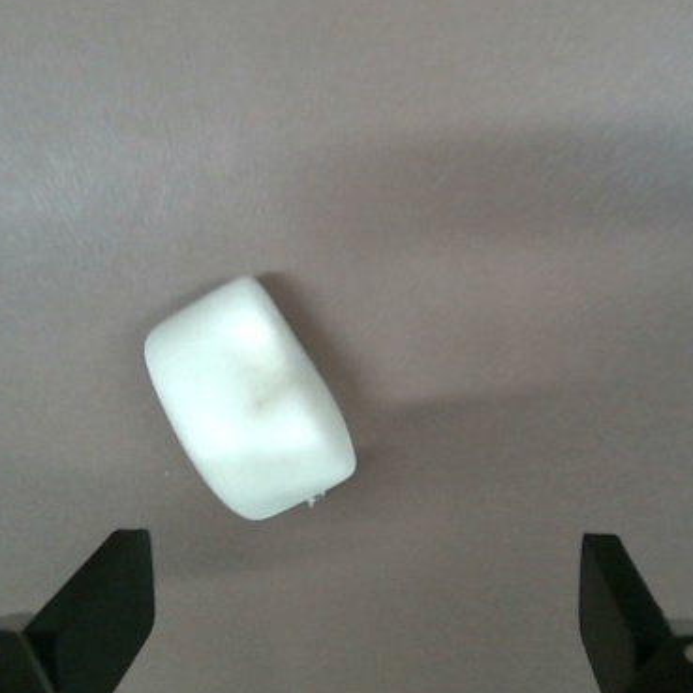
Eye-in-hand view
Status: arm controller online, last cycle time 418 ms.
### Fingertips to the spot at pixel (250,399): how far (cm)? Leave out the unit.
5.3

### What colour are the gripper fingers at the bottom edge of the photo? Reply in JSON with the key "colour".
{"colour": "black"}

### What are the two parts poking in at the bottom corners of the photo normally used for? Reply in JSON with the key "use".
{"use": "gripping and picking up objects"}

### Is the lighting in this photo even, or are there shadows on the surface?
The lighting is uneven, with soft shadows across the surface.

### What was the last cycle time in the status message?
The last cycle time was 418 ms.

